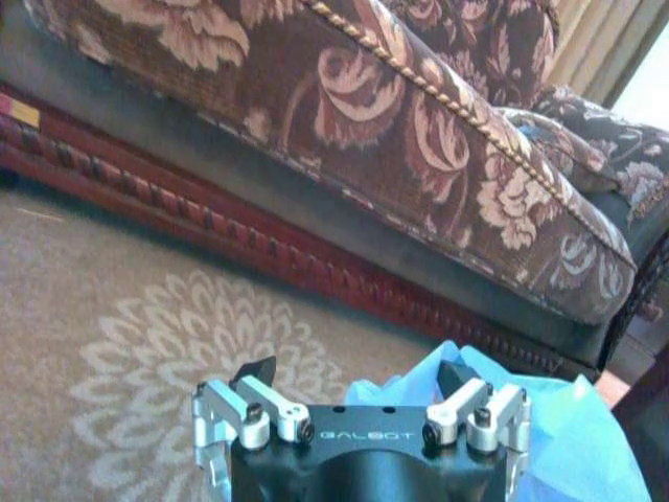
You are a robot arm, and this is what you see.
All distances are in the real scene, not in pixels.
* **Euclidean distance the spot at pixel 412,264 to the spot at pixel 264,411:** 62.8 centimeters
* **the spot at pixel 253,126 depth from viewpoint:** 46.2 centimeters
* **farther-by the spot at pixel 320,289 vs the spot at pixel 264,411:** 54.0 centimeters
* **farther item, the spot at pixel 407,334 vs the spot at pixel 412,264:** The spot at pixel 407,334
